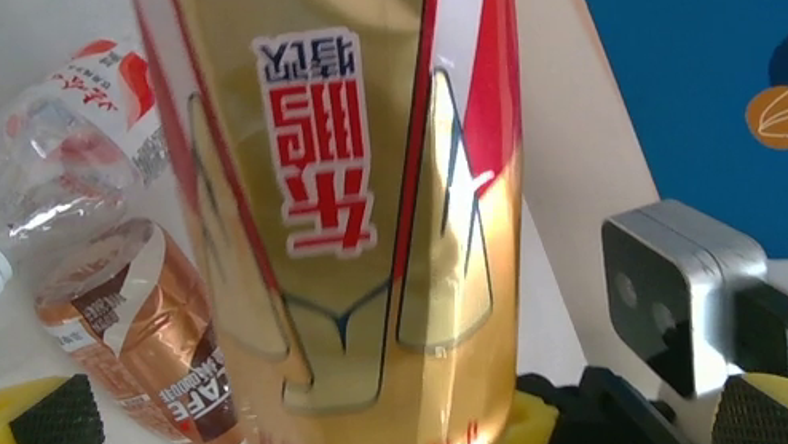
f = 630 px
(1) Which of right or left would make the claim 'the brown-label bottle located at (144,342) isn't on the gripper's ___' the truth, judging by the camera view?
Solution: Right.
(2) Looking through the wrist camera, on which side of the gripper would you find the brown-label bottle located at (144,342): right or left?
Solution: Left.
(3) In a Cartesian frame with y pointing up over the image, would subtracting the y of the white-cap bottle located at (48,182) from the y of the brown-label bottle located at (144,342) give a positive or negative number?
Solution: Negative.
